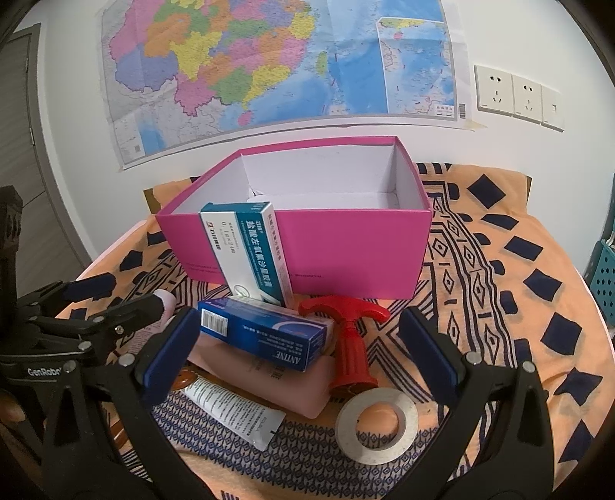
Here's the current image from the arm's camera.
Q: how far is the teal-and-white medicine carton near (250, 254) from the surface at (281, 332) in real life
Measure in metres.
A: The distance is about 0.076 metres.
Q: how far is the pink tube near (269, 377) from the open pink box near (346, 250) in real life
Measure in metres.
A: The distance is about 0.122 metres.
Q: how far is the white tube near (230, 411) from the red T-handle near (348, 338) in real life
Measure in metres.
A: The distance is about 0.109 metres.
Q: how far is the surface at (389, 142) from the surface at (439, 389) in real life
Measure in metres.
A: The distance is about 0.363 metres.
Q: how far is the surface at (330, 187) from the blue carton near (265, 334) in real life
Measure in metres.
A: The distance is about 0.321 metres.
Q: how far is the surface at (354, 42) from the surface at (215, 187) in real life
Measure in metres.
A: The distance is about 0.348 metres.
